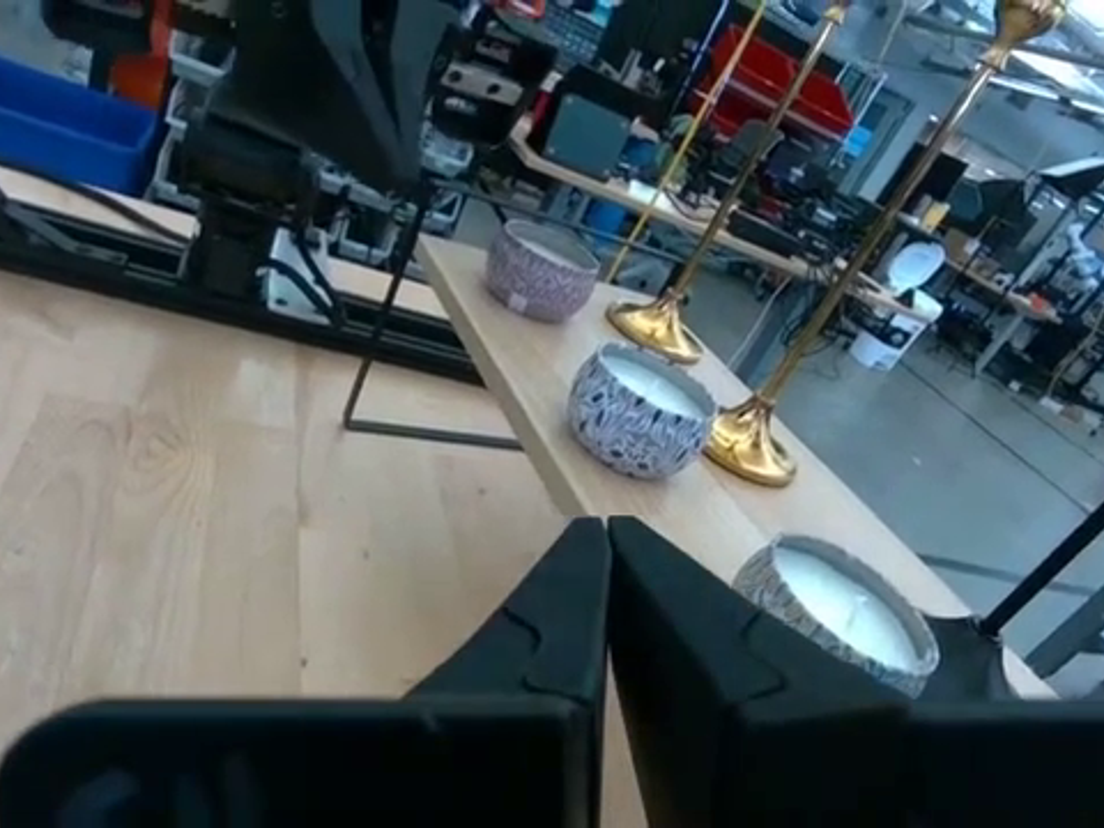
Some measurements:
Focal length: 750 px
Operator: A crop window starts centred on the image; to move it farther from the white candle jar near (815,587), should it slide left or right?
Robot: left
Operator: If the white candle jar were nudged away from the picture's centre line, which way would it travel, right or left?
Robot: right
